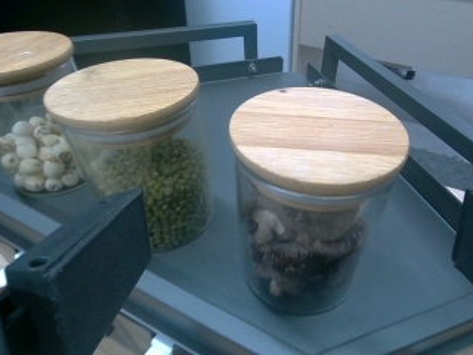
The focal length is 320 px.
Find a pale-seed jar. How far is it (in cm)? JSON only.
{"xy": [19, 117], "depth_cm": 16.8}
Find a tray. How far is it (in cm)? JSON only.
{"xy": [426, 244], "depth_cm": 18.3}
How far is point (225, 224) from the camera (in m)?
0.189
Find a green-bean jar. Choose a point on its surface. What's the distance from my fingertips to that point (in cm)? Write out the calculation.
Where the fingertips would meet: pixel (298, 196), depth: about 11.2 cm
Green-bean jar: pixel (141, 156), depth: about 13.3 cm
Ahead = object depth - fingertip depth = 13.3 - 11.2 = 2.1 cm
Right of the fingertips: about -6.3 cm
Down from the fingertips: about -1.6 cm
Straight-line distance = sqrt(ahead^2 + right^2 + down^2) = sqrt(2.1^2 + (-6.3)^2 + (-1.6)^2) = 6.8 cm
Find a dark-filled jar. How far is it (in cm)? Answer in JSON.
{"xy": [315, 222], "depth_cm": 10.8}
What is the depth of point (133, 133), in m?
0.125
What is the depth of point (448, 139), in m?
0.183
